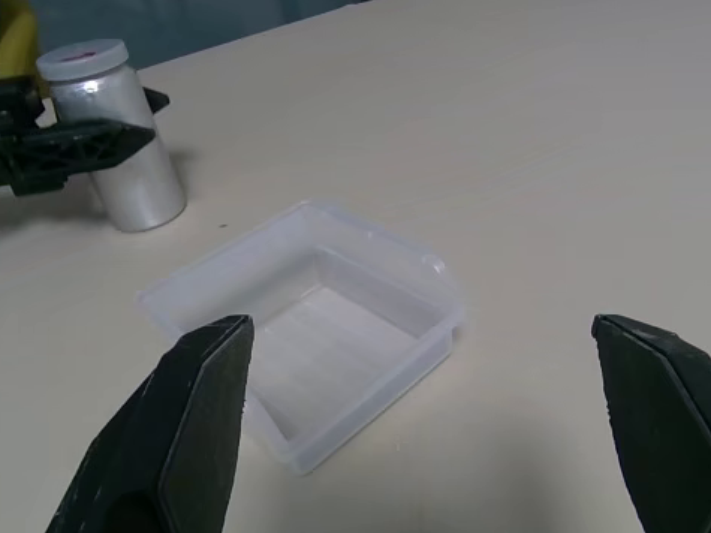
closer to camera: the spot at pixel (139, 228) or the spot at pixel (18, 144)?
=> the spot at pixel (18, 144)
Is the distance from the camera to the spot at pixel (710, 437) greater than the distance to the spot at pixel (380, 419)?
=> no
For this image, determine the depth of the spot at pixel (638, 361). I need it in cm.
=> 10.3cm
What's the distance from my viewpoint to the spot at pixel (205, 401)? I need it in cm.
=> 9.6cm
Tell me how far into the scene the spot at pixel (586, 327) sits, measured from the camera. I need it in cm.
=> 24.5cm
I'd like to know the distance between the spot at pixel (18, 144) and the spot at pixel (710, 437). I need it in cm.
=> 36.8cm
